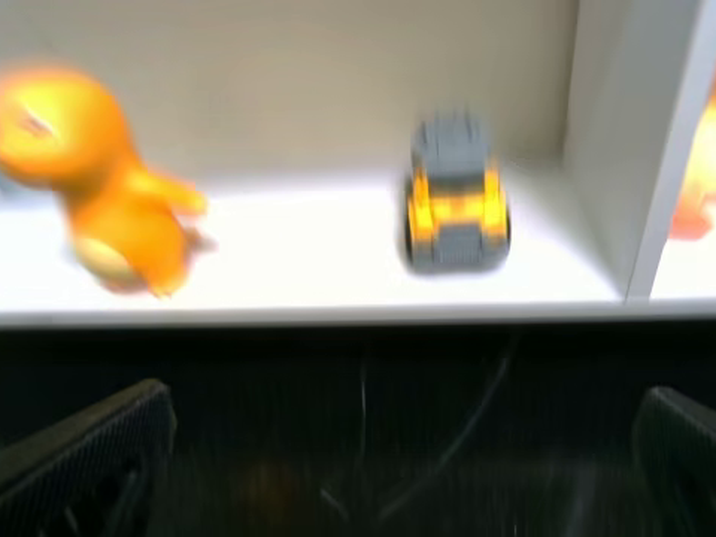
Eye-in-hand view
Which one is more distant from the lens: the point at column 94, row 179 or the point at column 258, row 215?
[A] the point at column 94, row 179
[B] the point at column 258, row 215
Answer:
B
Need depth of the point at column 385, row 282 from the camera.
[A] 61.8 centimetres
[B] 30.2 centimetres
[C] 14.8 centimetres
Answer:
B
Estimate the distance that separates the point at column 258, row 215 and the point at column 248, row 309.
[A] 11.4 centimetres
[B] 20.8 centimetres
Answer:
A
